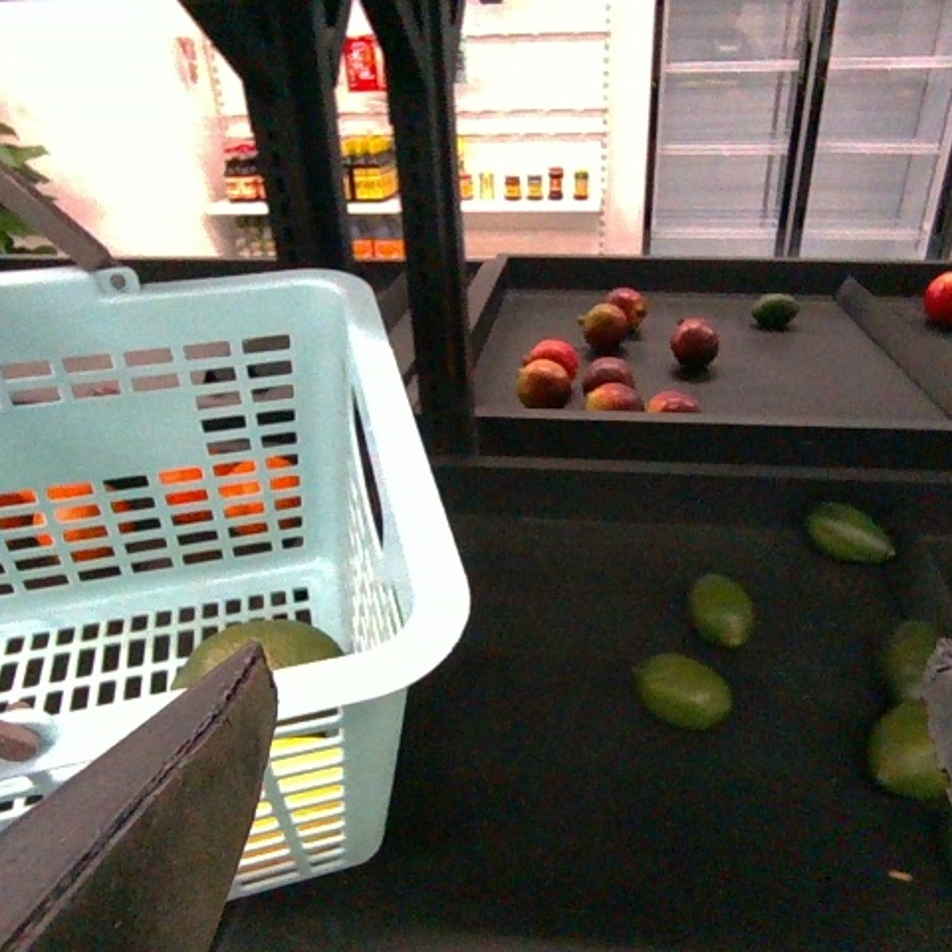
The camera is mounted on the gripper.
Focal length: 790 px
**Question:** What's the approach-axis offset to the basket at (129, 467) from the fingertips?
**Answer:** 31.4 cm

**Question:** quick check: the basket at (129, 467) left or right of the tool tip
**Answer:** left

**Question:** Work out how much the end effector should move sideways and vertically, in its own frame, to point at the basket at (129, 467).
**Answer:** 22.8 cm to the left / 14.4 cm down

